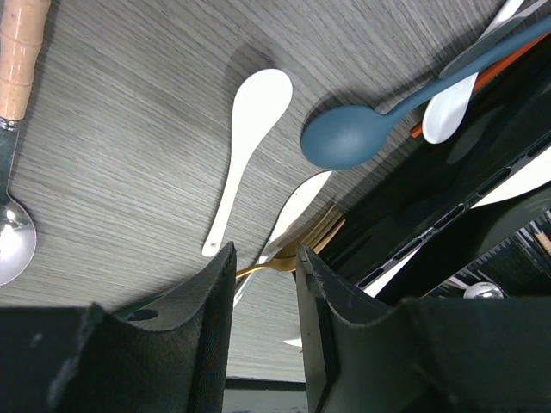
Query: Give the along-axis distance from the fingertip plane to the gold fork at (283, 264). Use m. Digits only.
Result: 0.032
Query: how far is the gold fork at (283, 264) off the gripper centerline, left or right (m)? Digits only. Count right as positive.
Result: +0.008
